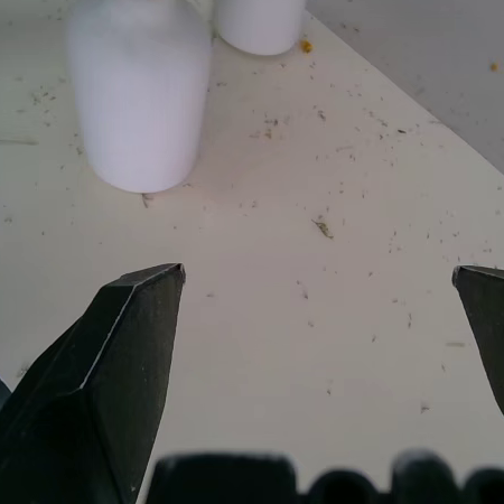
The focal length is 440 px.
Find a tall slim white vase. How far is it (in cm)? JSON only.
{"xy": [139, 44], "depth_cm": 21.0}
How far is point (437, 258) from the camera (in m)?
0.351
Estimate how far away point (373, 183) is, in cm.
37.2
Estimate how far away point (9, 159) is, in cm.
29.3
